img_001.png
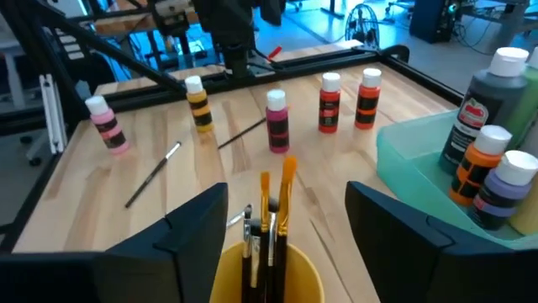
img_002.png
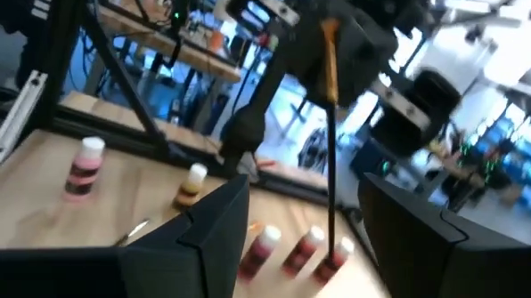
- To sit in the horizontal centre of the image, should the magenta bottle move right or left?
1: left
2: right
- 2: right
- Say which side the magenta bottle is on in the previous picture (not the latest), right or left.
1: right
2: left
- 2: left
